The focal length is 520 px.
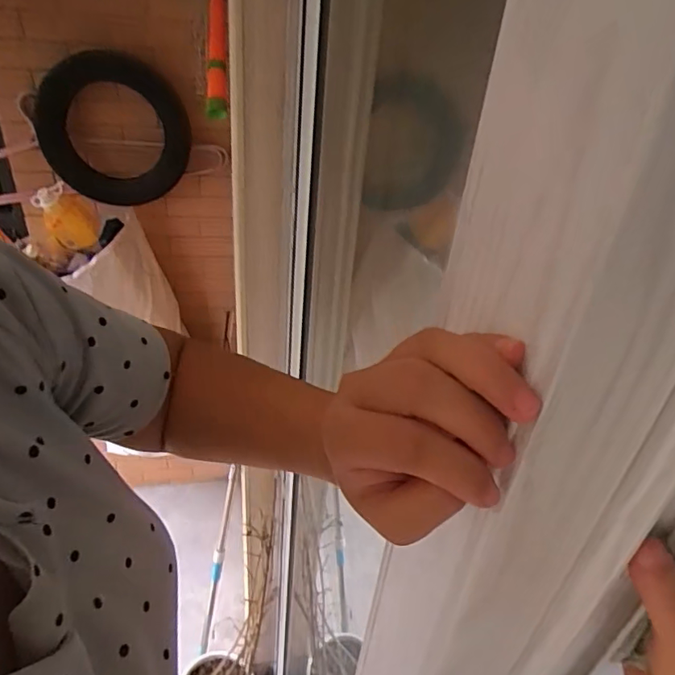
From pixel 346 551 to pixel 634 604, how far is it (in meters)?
1.19

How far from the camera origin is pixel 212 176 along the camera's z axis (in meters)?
1.57

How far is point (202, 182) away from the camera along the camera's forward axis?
5.163ft

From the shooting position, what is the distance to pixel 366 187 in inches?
59.99

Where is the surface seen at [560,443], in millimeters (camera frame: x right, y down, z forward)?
(78, 37, 180)

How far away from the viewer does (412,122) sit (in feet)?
4.28

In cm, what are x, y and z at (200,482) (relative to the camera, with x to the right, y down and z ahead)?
(-61.7, 65.3, 232.1)

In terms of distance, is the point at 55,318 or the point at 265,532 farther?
the point at 265,532

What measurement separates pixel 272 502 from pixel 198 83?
1077 millimetres

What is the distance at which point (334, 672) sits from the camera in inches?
58.60

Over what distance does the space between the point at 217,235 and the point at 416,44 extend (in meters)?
0.88

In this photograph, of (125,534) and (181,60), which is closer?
(125,534)

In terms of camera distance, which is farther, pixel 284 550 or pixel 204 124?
pixel 204 124

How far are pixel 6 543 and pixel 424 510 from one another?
16.9 cm

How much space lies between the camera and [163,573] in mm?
311

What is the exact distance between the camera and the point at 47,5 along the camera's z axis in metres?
1.34

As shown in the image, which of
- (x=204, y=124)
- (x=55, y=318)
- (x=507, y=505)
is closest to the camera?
(x=507, y=505)

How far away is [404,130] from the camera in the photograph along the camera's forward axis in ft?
4.36

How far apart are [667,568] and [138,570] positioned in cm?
26.5

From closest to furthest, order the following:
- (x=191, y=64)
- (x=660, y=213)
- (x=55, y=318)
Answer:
(x=660, y=213)
(x=55, y=318)
(x=191, y=64)

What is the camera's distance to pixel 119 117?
57.47 inches

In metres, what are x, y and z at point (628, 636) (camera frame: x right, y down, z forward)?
(0.145, 0.149, 0.257)

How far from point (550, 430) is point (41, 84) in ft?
5.48
